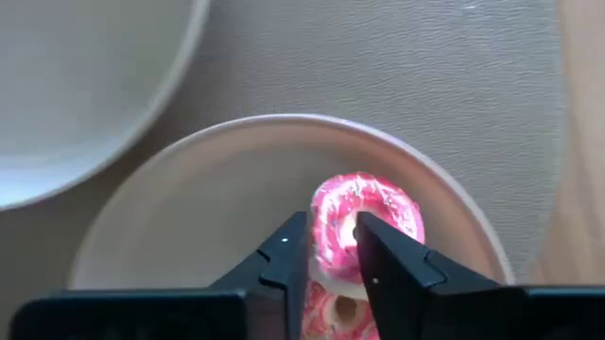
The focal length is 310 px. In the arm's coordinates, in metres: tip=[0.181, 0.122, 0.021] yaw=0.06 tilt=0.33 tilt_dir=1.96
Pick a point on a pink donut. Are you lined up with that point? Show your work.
Pink donut: at (387, 199)
Where the gripper would land: (338, 223)
Error right in the picture ≈ 0.017 m
Error up in the picture ≈ 0.009 m
Picture right, in the arm's axes = (cos(yaw), sin(yaw)) = (cos(0.06), sin(0.06)) = (0.998, 0.060)
Picture up, in the arm's axes = (-sin(yaw), cos(yaw)) = (-0.060, 0.998)
Move = error right · picture right + error up · picture up = 0.017 · (0.998, 0.060) + 0.009 · (-0.060, 0.998) = (0.016, 0.010) m
New position = tip + move = (0.181, 0.122) + (0.016, 0.010) = (0.197, 0.132) m
Length of the move = √(0.016² + 0.010²) = 0.019 m
Lined up (within 0.02 m)? 0.019 < 0.02, so yes
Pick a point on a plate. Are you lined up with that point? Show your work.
Plate: at (189, 208)
Where the gripper would land: (338, 223)
Error right in the picture ≈ -0.063 m
Error up in the picture ≈ 0.002 m
Picture right, in the arm's axes = (cos(yaw), sin(yaw)) = (cos(0.06), sin(0.06)) = (0.998, 0.060)
Picture up, in the arm's axes = (-sin(yaw), cos(yaw)) = (-0.060, 0.998)
Move = error right · picture right + error up · picture up = -0.063 · (0.998, 0.060) + 0.002 · (-0.060, 0.998) = (-0.063, -0.002) m
New position = tip + move = (0.181, 0.122) + (-0.063, -0.002) = (0.118, 0.120) m
Length of the move = √((-0.063)² + (-0.002)²) = 0.063 m
Lined up (within 0.02 m)? 0.063 ≥ 0.02, so no
